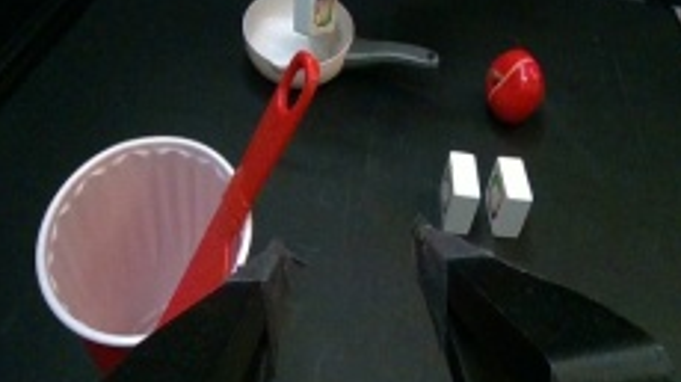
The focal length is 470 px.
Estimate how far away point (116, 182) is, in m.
0.243
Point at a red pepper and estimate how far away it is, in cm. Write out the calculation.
Location: (513, 84)
Edges: (487, 85), (543, 85)
Size in pixels = 543 - 487 = 56 px
Actual size: about 5.3 cm
Distance from the camera = focal length * actual size / size in pixels = 470 * 5.3 / 56 = 44.5 cm
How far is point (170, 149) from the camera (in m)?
0.249
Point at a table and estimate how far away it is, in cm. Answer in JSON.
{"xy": [632, 185], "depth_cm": 45.0}
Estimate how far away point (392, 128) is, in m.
0.471
